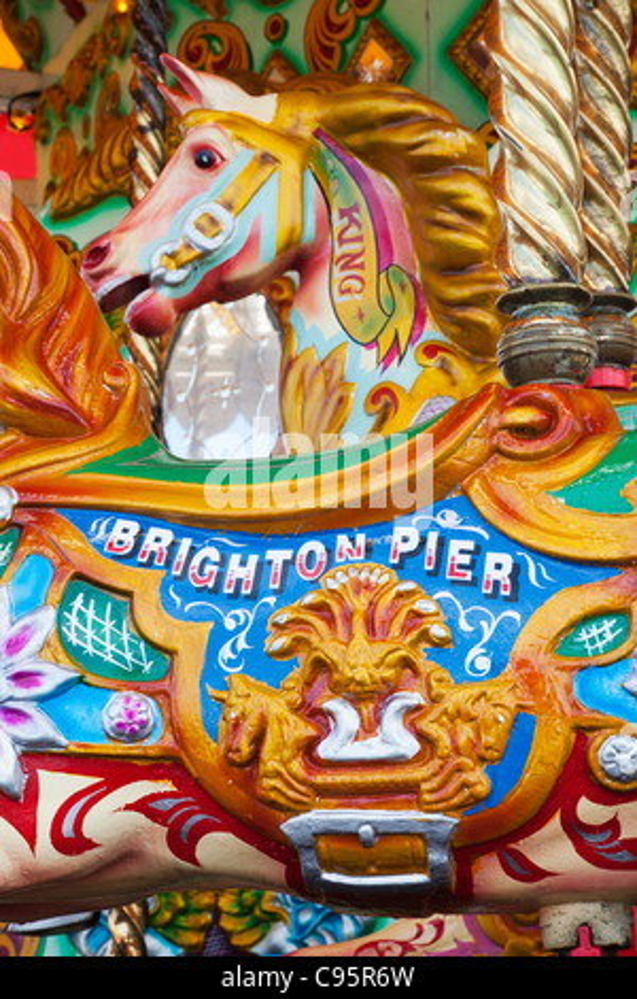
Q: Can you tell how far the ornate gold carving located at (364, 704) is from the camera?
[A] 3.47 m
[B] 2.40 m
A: B
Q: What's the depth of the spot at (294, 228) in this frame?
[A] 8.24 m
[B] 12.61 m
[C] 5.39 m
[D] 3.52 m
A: D
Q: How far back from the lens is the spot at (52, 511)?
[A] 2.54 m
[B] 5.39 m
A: A
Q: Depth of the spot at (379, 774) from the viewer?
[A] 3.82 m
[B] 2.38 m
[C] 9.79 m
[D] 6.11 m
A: B
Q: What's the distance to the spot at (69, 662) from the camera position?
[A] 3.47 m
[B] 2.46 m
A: B
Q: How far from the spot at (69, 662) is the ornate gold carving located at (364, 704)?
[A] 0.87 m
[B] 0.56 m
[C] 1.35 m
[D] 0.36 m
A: D
